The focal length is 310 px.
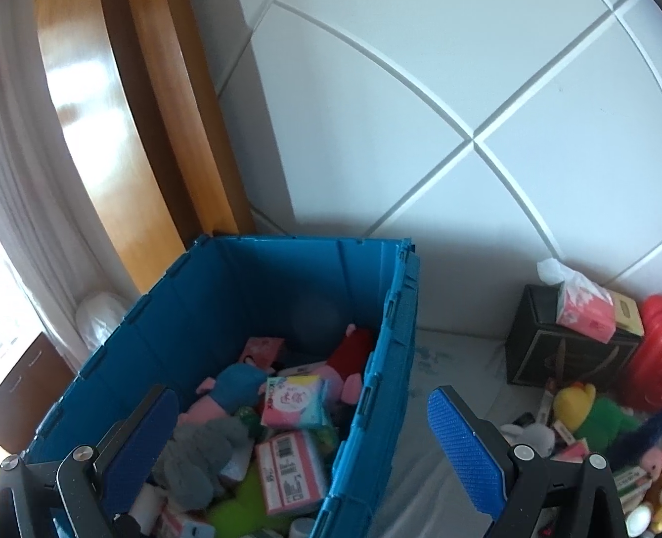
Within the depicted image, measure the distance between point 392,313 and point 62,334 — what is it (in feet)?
4.108

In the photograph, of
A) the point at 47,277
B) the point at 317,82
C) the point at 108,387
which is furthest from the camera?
the point at 47,277

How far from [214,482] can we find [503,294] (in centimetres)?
62.9

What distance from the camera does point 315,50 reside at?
415 mm

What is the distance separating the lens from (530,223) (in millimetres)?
470

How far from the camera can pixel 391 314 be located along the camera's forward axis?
1.086 ft

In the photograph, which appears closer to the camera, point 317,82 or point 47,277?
point 317,82

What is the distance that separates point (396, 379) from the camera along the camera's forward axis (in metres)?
0.281

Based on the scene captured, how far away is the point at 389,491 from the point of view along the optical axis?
0.401 metres

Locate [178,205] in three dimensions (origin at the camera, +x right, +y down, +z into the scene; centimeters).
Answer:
(-29.1, -12.8, 53.4)

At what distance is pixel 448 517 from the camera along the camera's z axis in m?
0.342

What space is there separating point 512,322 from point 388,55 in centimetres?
58.2

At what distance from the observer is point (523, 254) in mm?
507

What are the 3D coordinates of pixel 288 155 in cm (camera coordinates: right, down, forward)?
(-7.6, -21.8, 55.3)

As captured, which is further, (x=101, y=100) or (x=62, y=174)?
(x=62, y=174)

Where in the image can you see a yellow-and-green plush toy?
[592,411]

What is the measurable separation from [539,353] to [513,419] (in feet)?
0.448

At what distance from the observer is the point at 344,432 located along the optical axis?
0.447m
